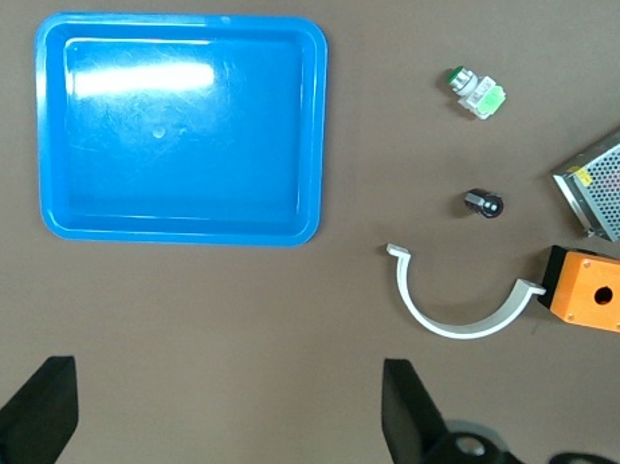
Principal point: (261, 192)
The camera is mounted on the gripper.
**Give the position of the capacitor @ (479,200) in the camera frame (x right, y down, z forward), in metres.**
[0.250, 0.010, 0.597]

